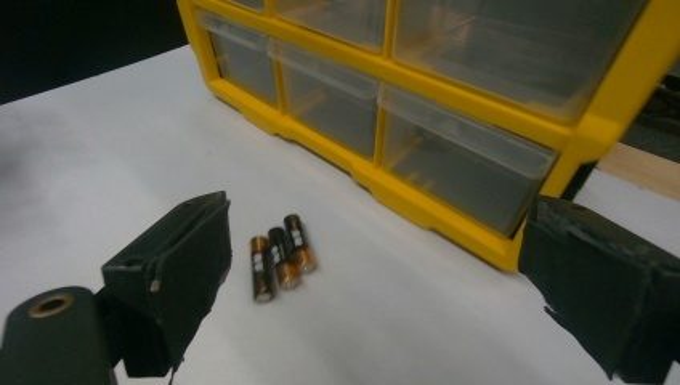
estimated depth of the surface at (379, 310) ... 236 millimetres
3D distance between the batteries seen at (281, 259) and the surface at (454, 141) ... 142 millimetres
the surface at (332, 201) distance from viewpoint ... 309 millimetres
